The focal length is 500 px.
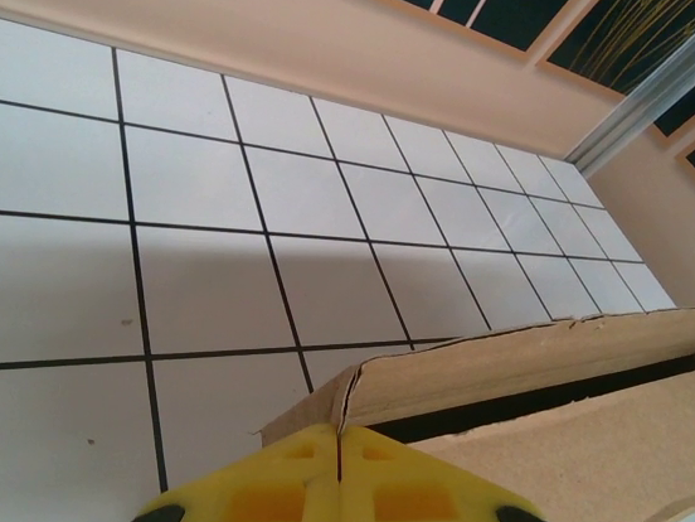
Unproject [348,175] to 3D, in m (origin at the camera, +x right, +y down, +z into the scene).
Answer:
(0.000, -0.083, 0.489)

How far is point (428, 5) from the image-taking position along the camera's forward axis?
547 millimetres

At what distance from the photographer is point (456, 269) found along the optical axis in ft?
1.590

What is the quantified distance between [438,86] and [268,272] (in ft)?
1.331

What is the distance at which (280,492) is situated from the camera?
0.233 feet

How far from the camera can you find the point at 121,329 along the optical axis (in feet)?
0.927

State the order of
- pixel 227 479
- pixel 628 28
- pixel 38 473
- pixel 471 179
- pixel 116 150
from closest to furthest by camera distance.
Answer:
pixel 227 479 → pixel 38 473 → pixel 116 150 → pixel 471 179 → pixel 628 28

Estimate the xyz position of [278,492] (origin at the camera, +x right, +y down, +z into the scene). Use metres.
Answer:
(-0.010, 0.034, 0.071)

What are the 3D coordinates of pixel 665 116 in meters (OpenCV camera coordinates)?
(0.488, -0.221, 0.784)

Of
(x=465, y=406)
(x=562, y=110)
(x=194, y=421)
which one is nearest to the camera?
(x=465, y=406)

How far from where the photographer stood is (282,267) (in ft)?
1.227

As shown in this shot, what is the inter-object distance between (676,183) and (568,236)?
253 millimetres

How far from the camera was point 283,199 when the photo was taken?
42.0 cm

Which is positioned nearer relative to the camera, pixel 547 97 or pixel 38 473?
pixel 38 473

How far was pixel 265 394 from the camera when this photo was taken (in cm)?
30.4

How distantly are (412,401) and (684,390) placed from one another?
155 millimetres

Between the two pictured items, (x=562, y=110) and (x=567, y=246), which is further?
(x=562, y=110)

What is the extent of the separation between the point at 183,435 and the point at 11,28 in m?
0.347

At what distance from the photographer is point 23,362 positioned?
0.246 m

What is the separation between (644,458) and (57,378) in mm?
265

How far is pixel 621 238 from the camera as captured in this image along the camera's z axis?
73.5 cm

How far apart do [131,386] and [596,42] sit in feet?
2.308

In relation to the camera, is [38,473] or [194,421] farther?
[194,421]
